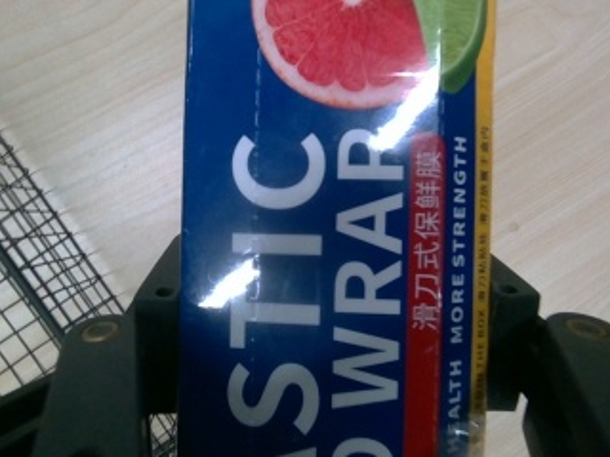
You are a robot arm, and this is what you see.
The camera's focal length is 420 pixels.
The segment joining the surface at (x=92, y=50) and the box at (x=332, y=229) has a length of 212mm.
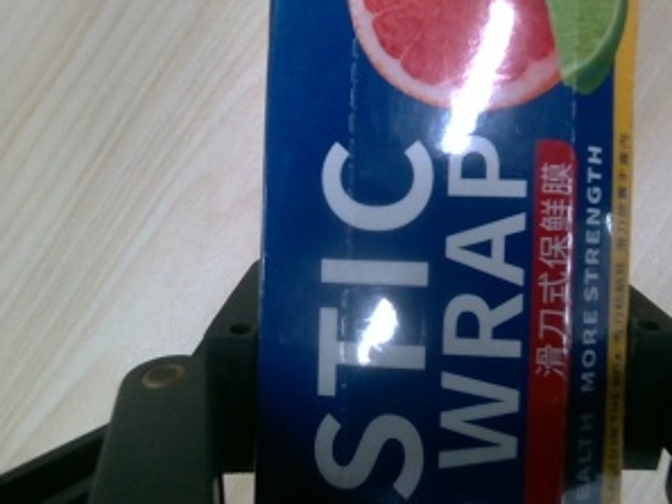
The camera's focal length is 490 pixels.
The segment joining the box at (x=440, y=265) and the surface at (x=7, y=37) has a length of 183mm.
